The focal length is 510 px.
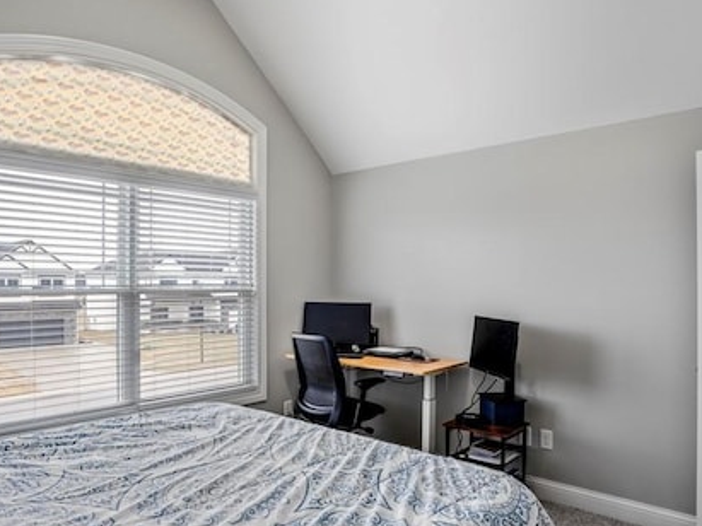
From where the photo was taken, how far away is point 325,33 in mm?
3338

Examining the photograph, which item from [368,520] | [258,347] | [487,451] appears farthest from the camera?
[258,347]

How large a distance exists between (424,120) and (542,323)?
5.03 feet

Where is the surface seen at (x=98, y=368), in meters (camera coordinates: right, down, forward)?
(-1.45, 0.60, 2.83)

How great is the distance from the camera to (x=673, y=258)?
2.80m

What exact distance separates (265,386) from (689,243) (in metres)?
2.71

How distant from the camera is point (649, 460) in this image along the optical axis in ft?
9.28

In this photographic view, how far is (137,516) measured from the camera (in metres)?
1.31

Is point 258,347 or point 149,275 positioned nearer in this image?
point 149,275

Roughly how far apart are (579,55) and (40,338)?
320 centimetres

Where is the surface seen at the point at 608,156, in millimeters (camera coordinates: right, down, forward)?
(1443, -593, 3030)

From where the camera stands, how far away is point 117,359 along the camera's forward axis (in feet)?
9.59

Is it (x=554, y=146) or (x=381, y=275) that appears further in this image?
(x=381, y=275)

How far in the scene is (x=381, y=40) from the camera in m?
3.21

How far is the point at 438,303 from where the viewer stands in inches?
145

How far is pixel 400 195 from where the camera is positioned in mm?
3918

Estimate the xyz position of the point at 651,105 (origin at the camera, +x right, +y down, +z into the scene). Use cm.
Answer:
(157, -82, 285)

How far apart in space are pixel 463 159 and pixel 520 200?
1.67 ft

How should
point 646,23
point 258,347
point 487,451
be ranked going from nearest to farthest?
point 646,23, point 487,451, point 258,347

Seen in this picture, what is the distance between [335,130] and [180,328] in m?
1.88

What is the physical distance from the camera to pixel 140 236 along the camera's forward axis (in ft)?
10.0

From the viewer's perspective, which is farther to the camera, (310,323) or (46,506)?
(310,323)

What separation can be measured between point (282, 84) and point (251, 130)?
0.43m
